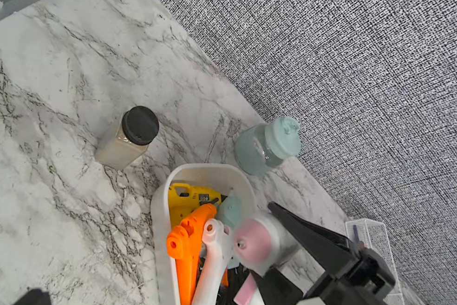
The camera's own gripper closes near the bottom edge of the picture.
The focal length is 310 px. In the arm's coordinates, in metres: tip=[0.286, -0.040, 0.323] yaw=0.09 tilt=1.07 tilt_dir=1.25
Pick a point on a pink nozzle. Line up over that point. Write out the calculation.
Pink nozzle: pixel (254, 243)
Spot straight below the gripper: (13, 297)
Error right in the picture ≈ 0.135 m
Error up in the picture ≈ 0.036 m
Picture right, in the arm's axes = (cos(yaw), sin(yaw)) = (cos(0.09), sin(0.09)) = (0.996, 0.090)
Picture up, in the arm's axes = (-sin(yaw), cos(yaw)) = (-0.090, 0.996)
Move = error right · picture right + error up · picture up = 0.135 · (0.996, 0.090) + 0.036 · (-0.090, 0.996) = (0.131, 0.048) m
Goal = tip + move = (0.286, -0.040) + (0.131, 0.048) = (0.417, 0.008) m
Length of the move = √(0.131² + 0.048²) = 0.140 m
Already lined up (within 0.02 m)? 0.140 ≥ 0.02, so no
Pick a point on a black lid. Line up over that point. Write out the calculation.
Black lid: pixel (140, 124)
Spot straight below the gripper: (13, 297)
Error right in the picture ≈ 0.079 m
Error up in the picture ≈ 0.168 m
Picture right, in the arm's axes = (cos(yaw), sin(yaw)) = (cos(0.09), sin(0.09)) = (0.996, 0.090)
Picture up, in the arm's axes = (-sin(yaw), cos(yaw)) = (-0.090, 0.996)
Move = error right · picture right + error up · picture up = 0.079 · (0.996, 0.090) + 0.168 · (-0.090, 0.996) = (0.064, 0.174) m
Goal = tip + move = (0.286, -0.040) + (0.064, 0.174) = (0.350, 0.134) m
Length of the move = √(0.064² + 0.174²) = 0.185 m
Already lined up (within 0.02 m)? 0.185 ≥ 0.02, so no
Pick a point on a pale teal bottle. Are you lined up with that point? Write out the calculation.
Pale teal bottle: pixel (264, 147)
Spot straight below the gripper: (13, 297)
Error right in the picture ≈ 0.322 m
Error up in the picture ≈ 0.209 m
Picture right, in the arm's axes = (cos(yaw), sin(yaw)) = (cos(0.09), sin(0.09)) = (0.996, 0.090)
Picture up, in the arm's axes = (-sin(yaw), cos(yaw)) = (-0.090, 0.996)
Move = error right · picture right + error up · picture up = 0.322 · (0.996, 0.090) + 0.209 · (-0.090, 0.996) = (0.302, 0.237) m
Goal = tip + move = (0.286, -0.040) + (0.302, 0.237) = (0.588, 0.197) m
Length of the move = √(0.302² + 0.237²) = 0.384 m
Lined up (within 0.02 m)? 0.384 ≥ 0.02, so no
